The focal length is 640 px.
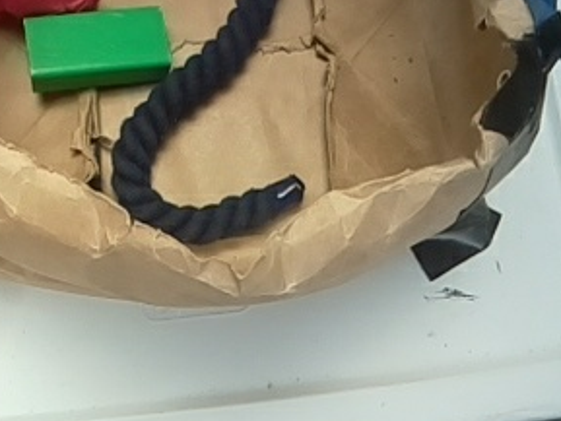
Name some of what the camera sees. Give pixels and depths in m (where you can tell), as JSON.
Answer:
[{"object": "green block", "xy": [96, 47], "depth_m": 0.275}, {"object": "paper basket", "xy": [119, 239], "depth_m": 0.157}, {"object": "blue rope", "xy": [208, 55]}, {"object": "white table", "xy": [175, 367], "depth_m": 0.276}]

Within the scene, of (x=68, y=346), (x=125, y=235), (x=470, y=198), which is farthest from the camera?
(x=68, y=346)

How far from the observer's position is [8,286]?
269mm

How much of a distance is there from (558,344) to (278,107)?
0.167 meters

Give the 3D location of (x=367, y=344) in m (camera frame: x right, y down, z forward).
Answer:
(0.040, 0.059, 0.296)

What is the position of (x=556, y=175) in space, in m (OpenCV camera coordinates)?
(0.128, -0.016, 0.333)

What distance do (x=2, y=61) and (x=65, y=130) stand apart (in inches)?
1.81

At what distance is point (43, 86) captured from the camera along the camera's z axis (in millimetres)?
271

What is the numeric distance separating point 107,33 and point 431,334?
0.642 feet

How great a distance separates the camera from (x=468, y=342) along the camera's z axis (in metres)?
0.306

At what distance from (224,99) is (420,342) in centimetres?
14.0

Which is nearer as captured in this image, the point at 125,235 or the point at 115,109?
the point at 125,235

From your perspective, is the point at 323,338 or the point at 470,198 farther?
the point at 323,338

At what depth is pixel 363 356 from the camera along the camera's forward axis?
0.295 metres

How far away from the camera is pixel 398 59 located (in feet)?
1.067

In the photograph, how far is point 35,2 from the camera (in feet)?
0.873

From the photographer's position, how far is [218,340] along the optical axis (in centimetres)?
28.3

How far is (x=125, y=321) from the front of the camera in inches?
10.88
